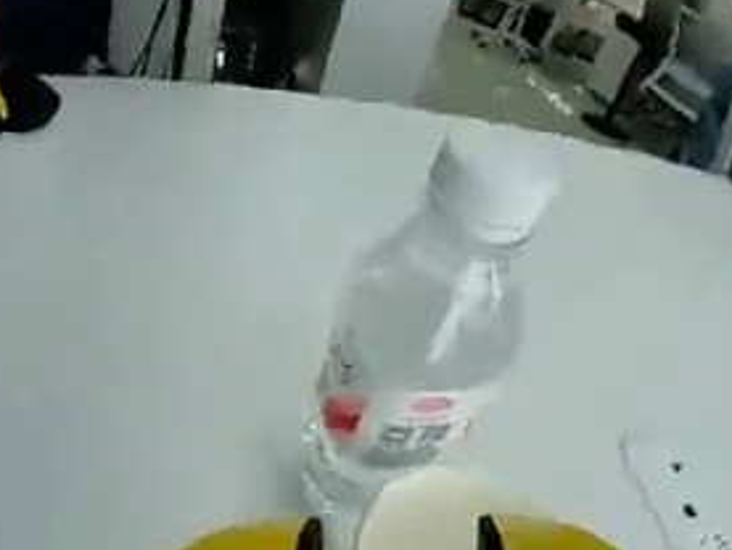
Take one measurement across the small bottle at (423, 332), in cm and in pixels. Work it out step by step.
Real span ≈ 6.2 cm
Endpoints: (339, 308), (514, 358)
Span in the image = √((514 - 339)² + (358 - 308)²) = 182 px
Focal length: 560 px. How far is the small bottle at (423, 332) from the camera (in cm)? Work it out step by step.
Distance from the camera = focal length · real span / span in the image = 560 · 6.2 / 182 = 19.1 cm
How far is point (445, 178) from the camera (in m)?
0.156
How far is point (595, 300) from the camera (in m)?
0.443
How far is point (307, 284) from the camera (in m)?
0.363
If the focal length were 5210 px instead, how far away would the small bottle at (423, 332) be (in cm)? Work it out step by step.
Distance from the camera = focal length · real span / span in the image = 5210 · 6.2 / 182 = 177.5 cm
